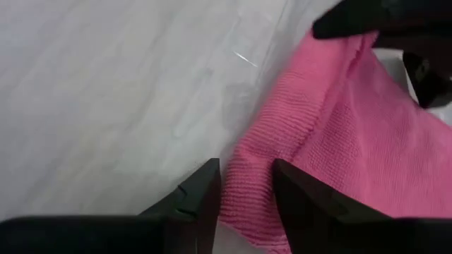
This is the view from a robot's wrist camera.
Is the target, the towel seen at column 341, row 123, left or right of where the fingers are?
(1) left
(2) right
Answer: 2
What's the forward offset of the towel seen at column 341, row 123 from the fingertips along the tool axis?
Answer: 2.7 cm
